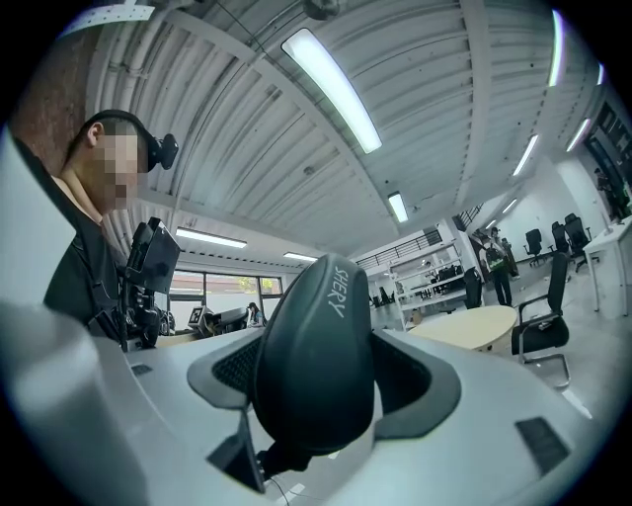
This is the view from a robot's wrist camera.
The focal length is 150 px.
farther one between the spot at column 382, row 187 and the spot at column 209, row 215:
the spot at column 382, row 187
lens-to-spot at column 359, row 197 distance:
8.3 feet
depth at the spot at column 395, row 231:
12.9 feet
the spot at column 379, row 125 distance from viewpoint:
4.3 feet
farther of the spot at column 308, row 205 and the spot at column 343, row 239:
the spot at column 343, row 239
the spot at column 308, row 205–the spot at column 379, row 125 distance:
5.2 feet
